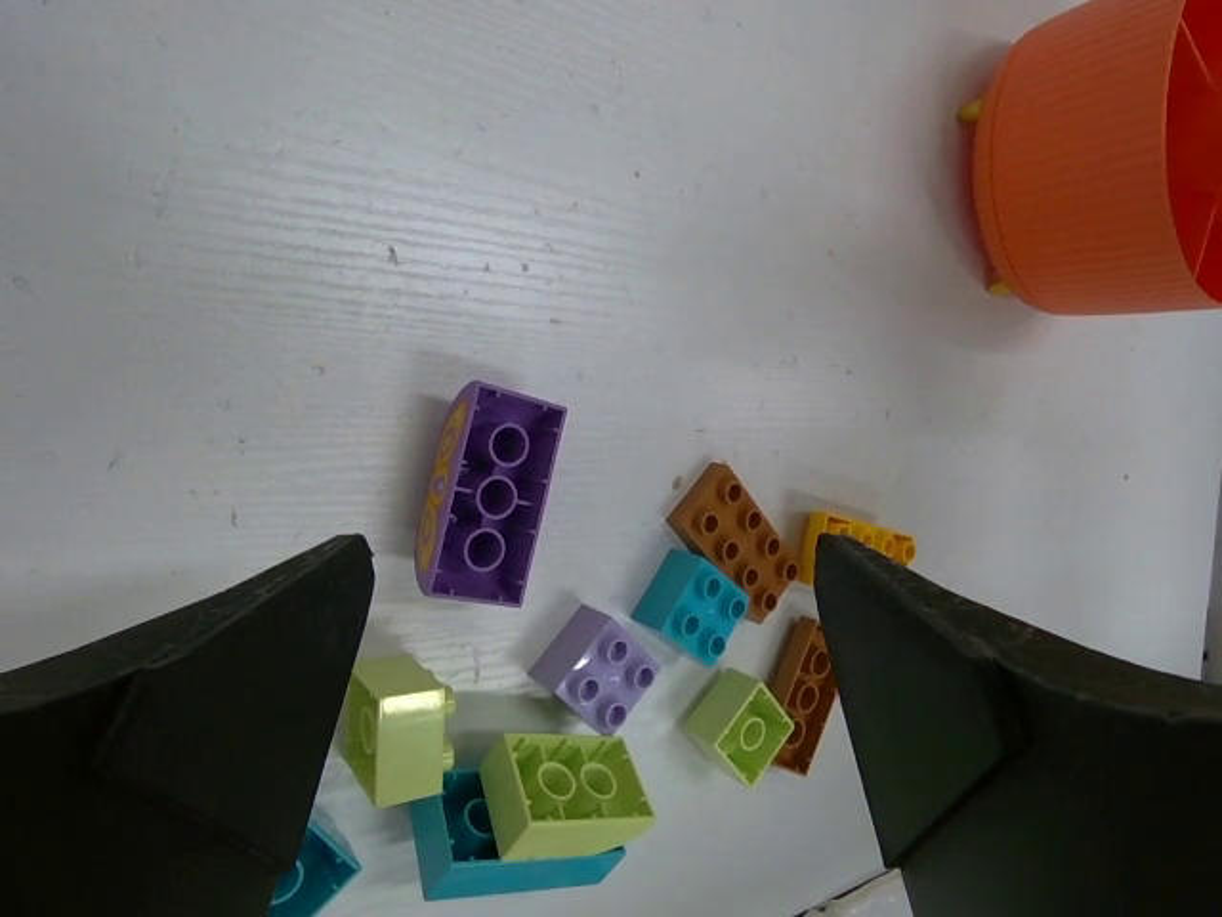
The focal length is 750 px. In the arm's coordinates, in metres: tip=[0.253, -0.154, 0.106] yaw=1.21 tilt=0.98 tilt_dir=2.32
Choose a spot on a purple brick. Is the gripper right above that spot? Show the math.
Purple brick: pixel (489, 478)
Spot straight below the gripper: (443, 514)
Gap right in the image ≈ 0.013 m
Gap up in the image ≈ 0.010 m
Image right, in the arm's axes = (cos(yaw), sin(yaw)) = (cos(1.21), sin(1.21)) = (0.353, 0.936)
Image up, in the arm's axes = (-sin(yaw), cos(yaw)) = (-0.936, 0.353)
Move = gap right × image right + gap up × image up = 0.013 × (0.353, 0.936) + 0.010 × (-0.936, 0.353) = (-0.005, 0.016) m
New position = tip + move = (0.253, -0.154) + (-0.005, 0.016) = (0.248, -0.138) m
Length of the move = √((-0.005)² + 0.016²) = 0.017 m
Lined up (within 0.02 m)? 0.017 < 0.02, so yes
